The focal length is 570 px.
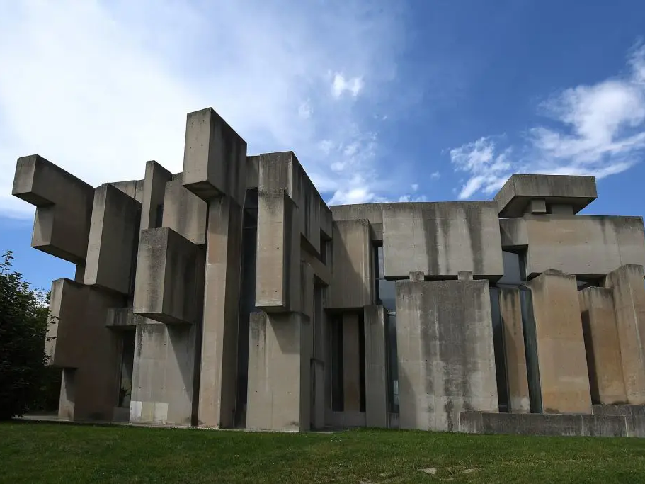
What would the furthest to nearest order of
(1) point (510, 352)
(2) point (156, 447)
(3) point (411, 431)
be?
(1) point (510, 352), (3) point (411, 431), (2) point (156, 447)

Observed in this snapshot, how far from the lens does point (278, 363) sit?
61.9ft

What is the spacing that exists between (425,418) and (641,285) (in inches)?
404

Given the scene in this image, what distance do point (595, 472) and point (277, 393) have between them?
10.5 meters

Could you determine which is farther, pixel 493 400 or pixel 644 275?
pixel 644 275

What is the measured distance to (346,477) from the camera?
10.9 m

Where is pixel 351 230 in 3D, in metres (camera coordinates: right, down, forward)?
(1.36, -0.53, 26.30)

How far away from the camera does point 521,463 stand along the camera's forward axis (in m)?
11.7

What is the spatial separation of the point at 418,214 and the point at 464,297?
17.1 ft

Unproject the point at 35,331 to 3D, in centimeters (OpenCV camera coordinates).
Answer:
(-1017, 319, 2033)

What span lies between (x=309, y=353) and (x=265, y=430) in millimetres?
3034

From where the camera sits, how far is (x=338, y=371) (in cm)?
2549

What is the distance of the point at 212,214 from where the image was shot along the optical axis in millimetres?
21233

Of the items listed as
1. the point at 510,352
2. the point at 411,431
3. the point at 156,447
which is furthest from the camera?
the point at 510,352

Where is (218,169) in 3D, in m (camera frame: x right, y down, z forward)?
(-3.77, -2.65, 20.65)

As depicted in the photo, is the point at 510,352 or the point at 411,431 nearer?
the point at 411,431

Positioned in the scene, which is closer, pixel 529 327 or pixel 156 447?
pixel 156 447

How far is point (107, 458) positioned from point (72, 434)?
10.2 ft

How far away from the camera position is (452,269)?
24959 millimetres

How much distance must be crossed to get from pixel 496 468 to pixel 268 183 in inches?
539

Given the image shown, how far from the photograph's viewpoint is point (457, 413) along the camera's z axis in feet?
68.9

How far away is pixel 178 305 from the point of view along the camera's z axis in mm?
20571

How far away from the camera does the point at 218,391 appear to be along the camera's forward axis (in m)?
19.6
